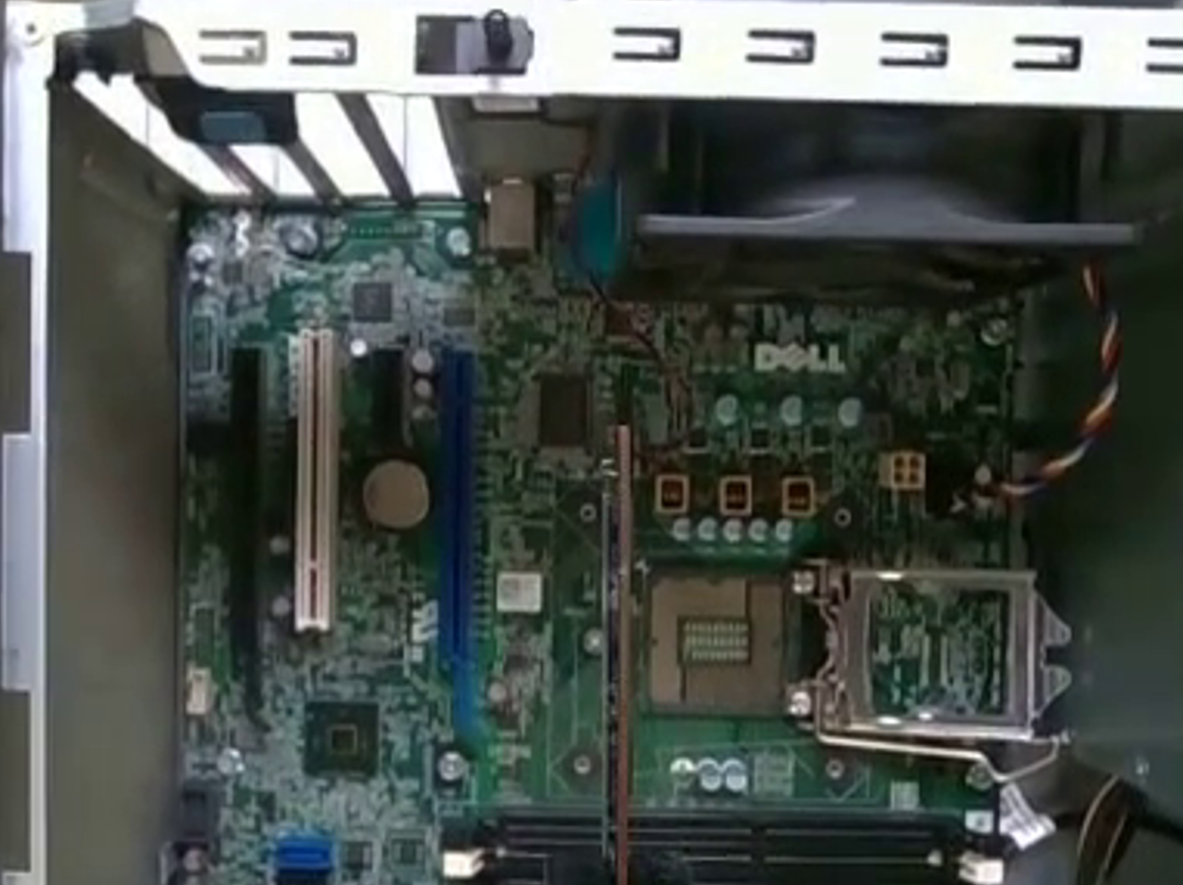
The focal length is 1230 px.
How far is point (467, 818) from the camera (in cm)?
35.9
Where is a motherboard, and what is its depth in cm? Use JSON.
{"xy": [476, 476], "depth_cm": 36.1}
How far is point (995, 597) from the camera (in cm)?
35.8
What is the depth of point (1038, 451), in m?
0.360
